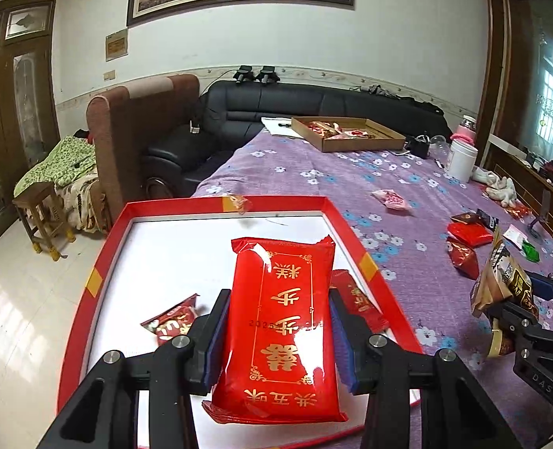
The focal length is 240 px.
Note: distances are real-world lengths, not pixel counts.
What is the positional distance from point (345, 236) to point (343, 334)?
0.189m

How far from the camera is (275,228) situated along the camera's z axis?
29.1cm

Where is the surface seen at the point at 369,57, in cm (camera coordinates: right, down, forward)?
(67.8, -123.2, 137.9)

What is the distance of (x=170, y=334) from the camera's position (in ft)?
0.463

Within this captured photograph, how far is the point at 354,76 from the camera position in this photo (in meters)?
1.483

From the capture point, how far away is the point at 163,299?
191mm

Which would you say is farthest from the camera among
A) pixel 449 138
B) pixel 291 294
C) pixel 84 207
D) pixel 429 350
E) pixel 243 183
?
pixel 449 138

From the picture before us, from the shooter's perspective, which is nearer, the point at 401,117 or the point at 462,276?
the point at 462,276

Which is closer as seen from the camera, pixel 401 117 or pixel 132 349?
pixel 132 349

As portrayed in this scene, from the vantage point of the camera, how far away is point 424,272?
0.255m

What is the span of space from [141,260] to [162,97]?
1.413 m

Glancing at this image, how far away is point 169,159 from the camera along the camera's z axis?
1.181 metres

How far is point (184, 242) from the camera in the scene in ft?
0.837

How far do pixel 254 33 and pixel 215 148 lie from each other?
964 mm

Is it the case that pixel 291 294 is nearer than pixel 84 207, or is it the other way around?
pixel 291 294

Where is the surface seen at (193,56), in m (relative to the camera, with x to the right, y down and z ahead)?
(-0.663, -1.351, 1.518)

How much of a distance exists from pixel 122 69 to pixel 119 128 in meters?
1.319

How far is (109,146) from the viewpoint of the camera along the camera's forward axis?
967 mm

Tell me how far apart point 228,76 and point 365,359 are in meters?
1.942

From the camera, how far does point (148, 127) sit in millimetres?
1195

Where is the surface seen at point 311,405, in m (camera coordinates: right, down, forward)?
(0.013, 0.068, 0.073)

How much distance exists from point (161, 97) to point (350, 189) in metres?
1.354

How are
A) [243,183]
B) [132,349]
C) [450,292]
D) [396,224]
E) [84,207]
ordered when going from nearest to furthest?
[132,349] → [450,292] → [396,224] → [243,183] → [84,207]
